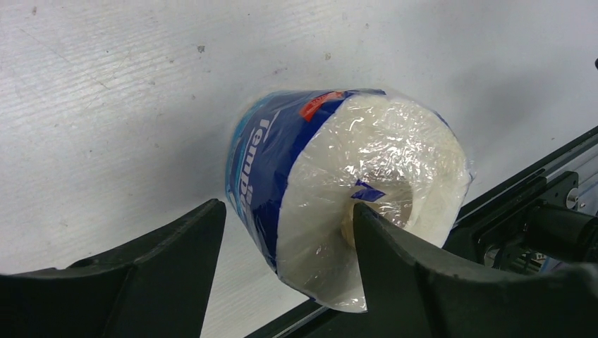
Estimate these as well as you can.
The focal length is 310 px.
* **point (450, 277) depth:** 58 millimeters
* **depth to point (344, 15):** 232 millimeters
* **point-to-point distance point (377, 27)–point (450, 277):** 236 millimeters
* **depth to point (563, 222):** 342 millimeters
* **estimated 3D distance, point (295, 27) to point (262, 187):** 142 millimeters
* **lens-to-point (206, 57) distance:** 199 millimeters
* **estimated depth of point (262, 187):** 132 millimeters
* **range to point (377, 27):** 246 millimeters
